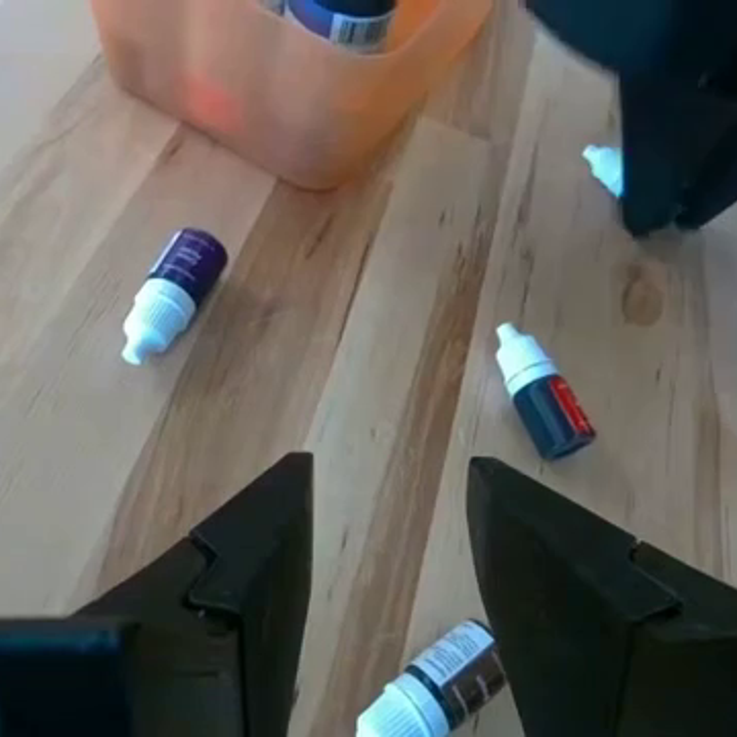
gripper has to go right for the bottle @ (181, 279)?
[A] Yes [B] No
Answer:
B
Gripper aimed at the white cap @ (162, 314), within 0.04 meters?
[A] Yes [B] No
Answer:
B
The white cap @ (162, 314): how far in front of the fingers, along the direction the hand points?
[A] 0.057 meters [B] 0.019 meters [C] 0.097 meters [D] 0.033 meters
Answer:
C
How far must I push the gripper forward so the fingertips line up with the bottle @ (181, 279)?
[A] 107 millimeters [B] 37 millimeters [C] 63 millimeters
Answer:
A
